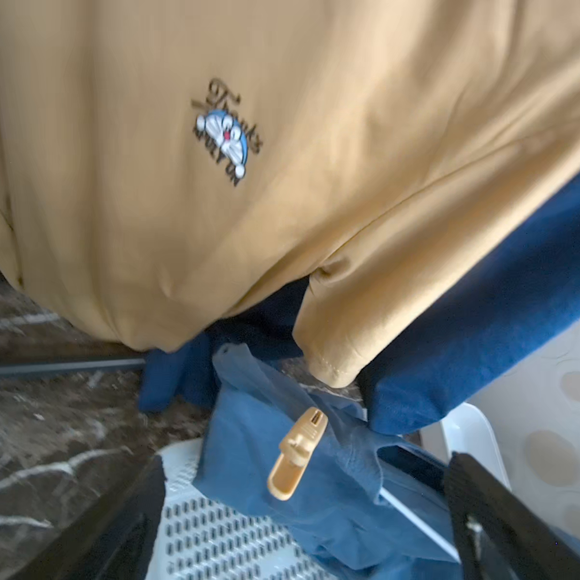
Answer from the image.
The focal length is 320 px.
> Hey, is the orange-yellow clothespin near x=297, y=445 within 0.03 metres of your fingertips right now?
no
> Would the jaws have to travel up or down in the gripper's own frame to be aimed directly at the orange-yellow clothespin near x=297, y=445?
down
